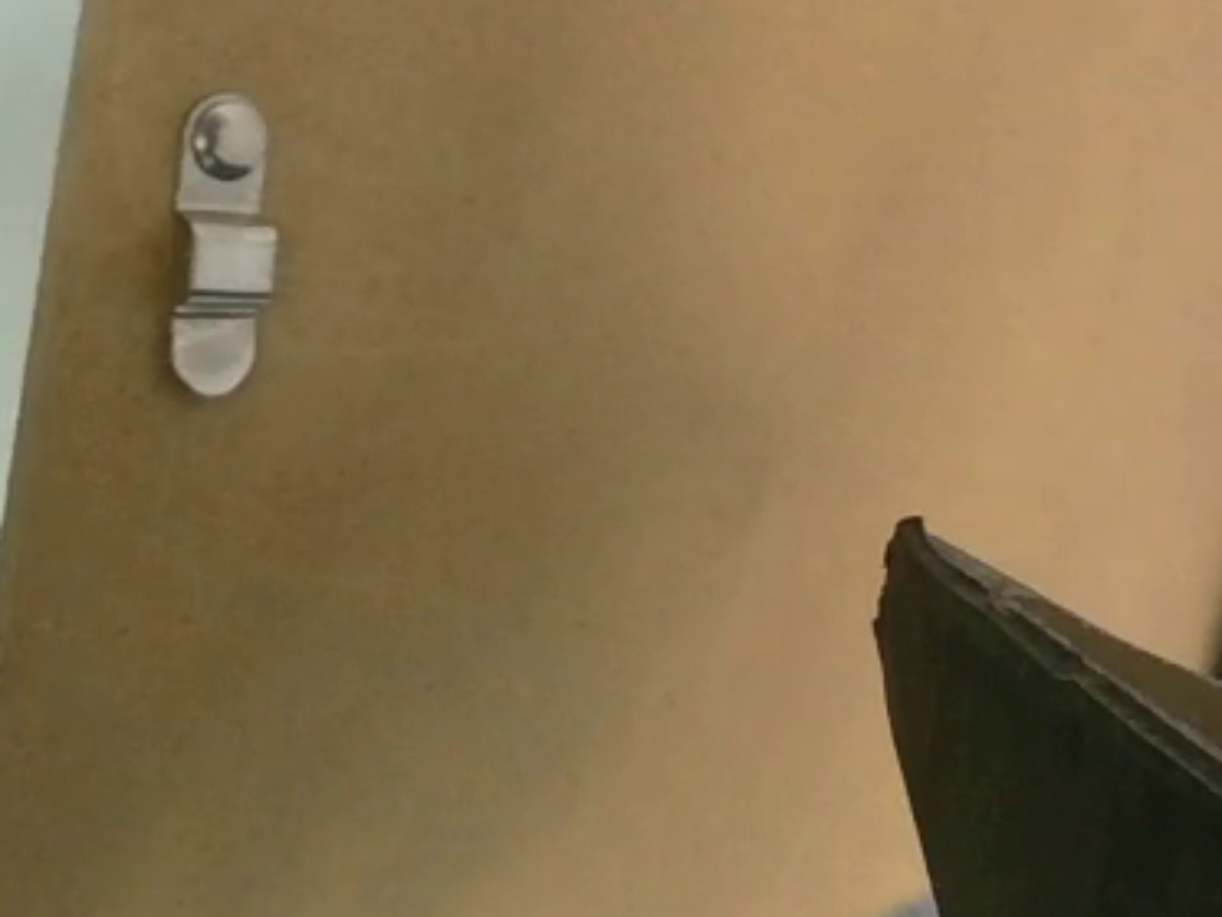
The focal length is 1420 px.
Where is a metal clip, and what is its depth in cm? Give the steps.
Pixel: (228, 136)
Endpoints: (219, 396), (233, 94)
Apparent size = √((233 - 219)² + (396 - 94)²) = 302 px
Real size ≈ 2.7 cm
Distance = focal length · real size / apparent size = 1420 · 2.7 / 302 = 12.7 cm
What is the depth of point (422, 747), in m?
0.167
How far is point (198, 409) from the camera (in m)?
0.130
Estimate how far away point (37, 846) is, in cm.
12.7
